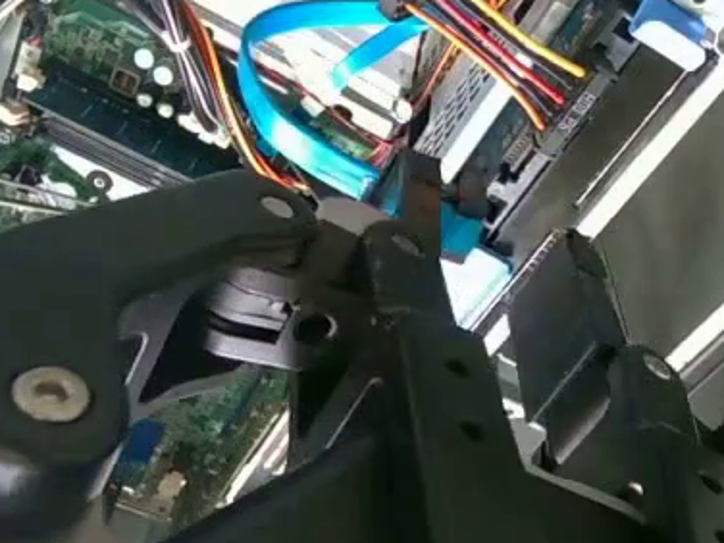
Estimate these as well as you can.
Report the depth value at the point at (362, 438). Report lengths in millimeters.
The camera is separated from the point at (362, 438) by 83 mm.
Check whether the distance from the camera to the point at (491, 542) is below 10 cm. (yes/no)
yes
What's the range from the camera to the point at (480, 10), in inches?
The camera is separated from the point at (480, 10) by 6.6 in.
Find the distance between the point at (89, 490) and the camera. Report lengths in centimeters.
The point at (89, 490) sits 6.8 cm from the camera.
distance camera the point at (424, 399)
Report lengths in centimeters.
The point at (424, 399) appears at a camera distance of 8.2 cm.
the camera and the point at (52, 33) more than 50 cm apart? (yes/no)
no
